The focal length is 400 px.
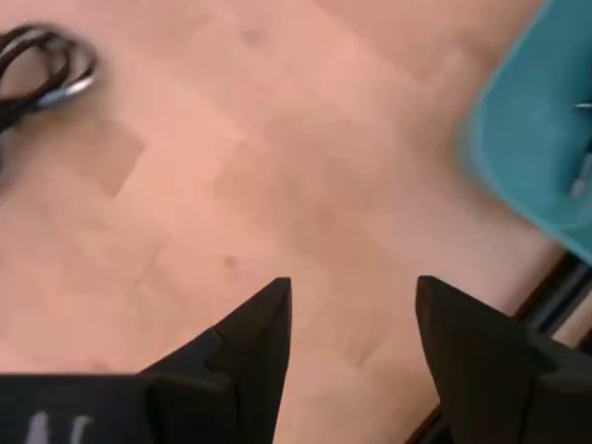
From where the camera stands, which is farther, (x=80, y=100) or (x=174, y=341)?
(x=174, y=341)

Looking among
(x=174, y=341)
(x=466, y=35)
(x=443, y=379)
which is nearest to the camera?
(x=443, y=379)

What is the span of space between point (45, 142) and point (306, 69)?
186 millimetres

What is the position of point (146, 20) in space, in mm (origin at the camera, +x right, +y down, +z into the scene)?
(-98, -132, 265)

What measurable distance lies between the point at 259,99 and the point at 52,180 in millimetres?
155

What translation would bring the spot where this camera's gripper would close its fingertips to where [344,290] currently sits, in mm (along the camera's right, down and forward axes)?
(20, 30, 176)

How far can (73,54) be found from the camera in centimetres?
26.7

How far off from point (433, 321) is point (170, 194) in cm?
22.8

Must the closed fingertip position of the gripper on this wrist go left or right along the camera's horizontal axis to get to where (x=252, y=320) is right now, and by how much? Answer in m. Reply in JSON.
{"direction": "left", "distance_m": 0.024}

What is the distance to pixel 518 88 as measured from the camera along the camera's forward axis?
25.5 cm

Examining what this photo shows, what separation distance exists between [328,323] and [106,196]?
0.593 ft

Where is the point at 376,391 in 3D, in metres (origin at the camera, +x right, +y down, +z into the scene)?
(0.061, 0.127, 0.295)

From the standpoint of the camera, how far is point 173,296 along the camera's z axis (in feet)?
0.96

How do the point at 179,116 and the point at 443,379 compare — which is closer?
the point at 443,379

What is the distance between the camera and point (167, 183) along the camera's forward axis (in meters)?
0.28

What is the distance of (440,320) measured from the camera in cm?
8.6

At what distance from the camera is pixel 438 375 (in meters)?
0.09

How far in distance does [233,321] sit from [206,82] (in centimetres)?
22.6

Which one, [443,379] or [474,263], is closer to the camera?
[443,379]

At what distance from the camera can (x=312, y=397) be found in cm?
29.8

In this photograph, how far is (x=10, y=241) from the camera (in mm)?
292

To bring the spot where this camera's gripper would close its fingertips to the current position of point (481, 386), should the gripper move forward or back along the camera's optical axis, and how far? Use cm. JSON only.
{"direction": "back", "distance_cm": 3.8}

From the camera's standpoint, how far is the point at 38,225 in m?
0.29

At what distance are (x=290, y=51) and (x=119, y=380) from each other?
10.24 inches

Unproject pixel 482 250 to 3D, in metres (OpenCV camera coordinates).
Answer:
(0.132, 0.021, 0.275)

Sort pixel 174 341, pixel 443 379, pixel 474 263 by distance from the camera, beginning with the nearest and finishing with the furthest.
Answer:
pixel 443 379 → pixel 474 263 → pixel 174 341

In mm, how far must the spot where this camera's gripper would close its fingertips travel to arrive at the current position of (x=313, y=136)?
179
